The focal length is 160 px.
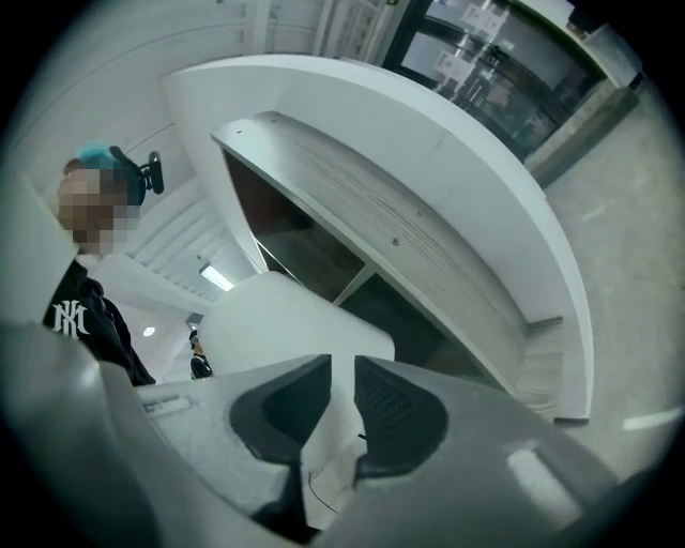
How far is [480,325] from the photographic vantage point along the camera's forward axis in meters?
0.142

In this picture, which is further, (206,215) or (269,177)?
(206,215)

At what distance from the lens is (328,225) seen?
14.1 centimetres

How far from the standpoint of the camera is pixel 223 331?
12.2 centimetres

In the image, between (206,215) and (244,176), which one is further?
(206,215)

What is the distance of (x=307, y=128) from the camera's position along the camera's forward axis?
0.633 feet

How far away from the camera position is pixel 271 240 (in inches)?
15.02

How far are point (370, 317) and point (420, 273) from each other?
0.258m

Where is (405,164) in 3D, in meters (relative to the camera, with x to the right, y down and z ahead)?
(0.074, -0.134, 0.170)

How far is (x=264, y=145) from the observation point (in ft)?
0.524

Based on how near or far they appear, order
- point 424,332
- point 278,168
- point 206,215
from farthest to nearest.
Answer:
point 206,215
point 424,332
point 278,168

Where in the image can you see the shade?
[273,316]

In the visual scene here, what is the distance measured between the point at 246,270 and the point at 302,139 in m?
3.397

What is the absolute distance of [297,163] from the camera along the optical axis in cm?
15.8

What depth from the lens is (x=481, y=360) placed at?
0.129 metres

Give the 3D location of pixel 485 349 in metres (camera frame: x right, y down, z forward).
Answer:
(0.154, 0.084, 0.134)

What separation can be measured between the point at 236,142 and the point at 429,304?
0.295 metres

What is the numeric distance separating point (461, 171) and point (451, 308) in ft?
0.480
